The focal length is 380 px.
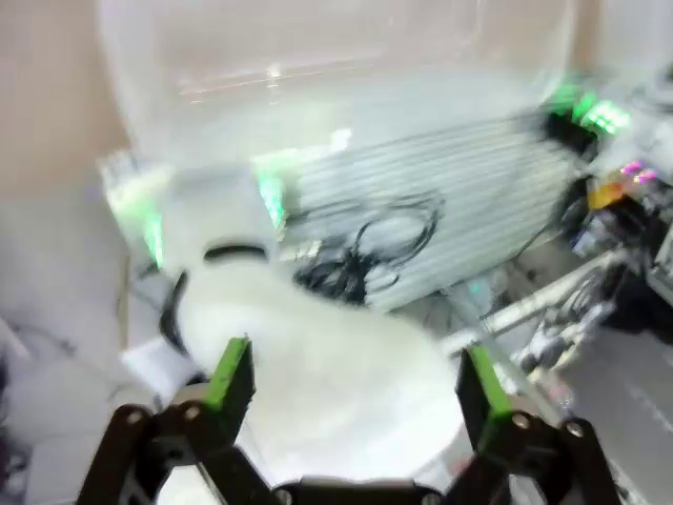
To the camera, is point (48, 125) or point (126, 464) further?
point (48, 125)

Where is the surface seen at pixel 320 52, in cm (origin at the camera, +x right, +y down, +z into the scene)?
(-0.7, -18.7, 30.8)

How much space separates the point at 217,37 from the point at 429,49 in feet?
0.75

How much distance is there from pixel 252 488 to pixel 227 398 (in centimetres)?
3.7

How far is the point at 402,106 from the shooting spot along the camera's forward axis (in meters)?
0.40

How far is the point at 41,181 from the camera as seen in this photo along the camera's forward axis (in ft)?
0.85

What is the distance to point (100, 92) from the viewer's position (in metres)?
0.24

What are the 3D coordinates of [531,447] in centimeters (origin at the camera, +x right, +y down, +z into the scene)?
(5.4, 5.0, 8.3)

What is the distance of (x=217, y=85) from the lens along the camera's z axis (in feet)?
0.95

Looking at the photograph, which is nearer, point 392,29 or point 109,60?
point 109,60

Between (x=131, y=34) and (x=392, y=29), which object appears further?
(x=392, y=29)

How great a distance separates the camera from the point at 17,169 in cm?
23.7

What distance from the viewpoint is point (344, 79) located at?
0.34m

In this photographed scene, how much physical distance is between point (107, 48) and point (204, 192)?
16.6 centimetres

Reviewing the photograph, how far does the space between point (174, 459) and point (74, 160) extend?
280mm

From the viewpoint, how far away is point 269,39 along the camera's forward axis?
282mm

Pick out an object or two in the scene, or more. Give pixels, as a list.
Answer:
- clear basket (347, 63)

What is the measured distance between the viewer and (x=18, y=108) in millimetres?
210
